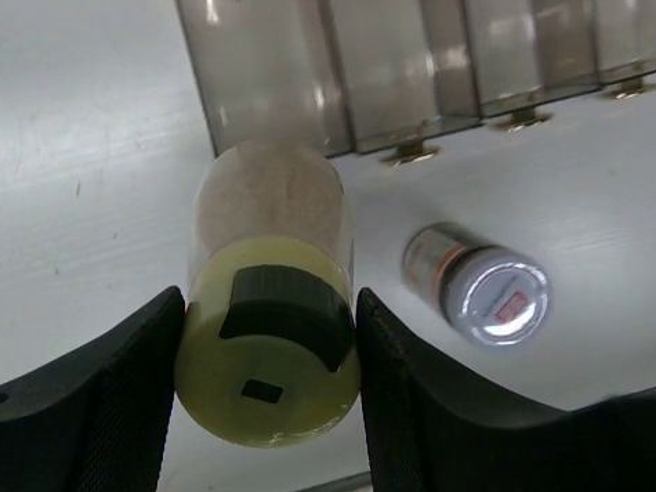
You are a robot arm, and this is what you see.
the yellow-capped bottle near (269, 339) width (real) (cm) ... 4.3
the yellow-capped bottle near (269, 339) observed depth (cm) ... 12.5
